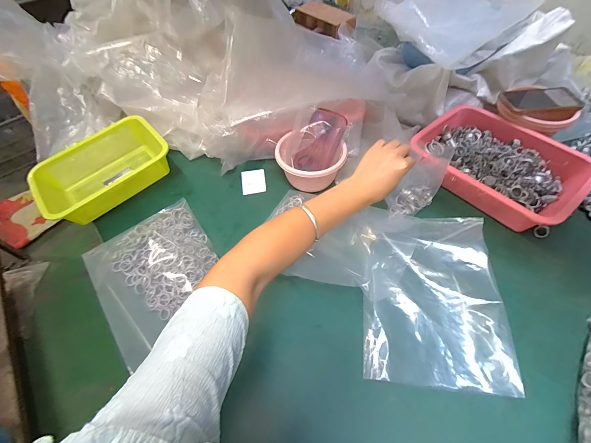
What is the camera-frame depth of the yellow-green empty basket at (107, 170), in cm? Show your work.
Edge pixels: (37, 208), (165, 140)
Actual size parallel to the image plane ≈ 32.6 cm
Size in the image = √((165 − 37)² + (208 − 140)²) = 145 px
Focal length ≈ 280 px
Depth = focal length × actual size ÷ size in the image = 280 × 32.6 ÷ 145 = 63.0 cm
